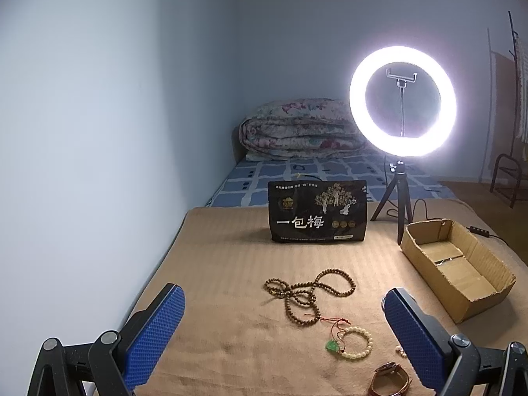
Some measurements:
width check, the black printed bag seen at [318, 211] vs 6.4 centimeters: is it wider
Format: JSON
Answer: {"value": true}
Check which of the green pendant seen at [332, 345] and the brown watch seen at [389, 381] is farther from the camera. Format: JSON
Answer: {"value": "green pendant"}
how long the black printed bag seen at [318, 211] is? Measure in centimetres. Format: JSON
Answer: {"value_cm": 24.0}
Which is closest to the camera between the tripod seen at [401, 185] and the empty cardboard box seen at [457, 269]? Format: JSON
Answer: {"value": "empty cardboard box"}
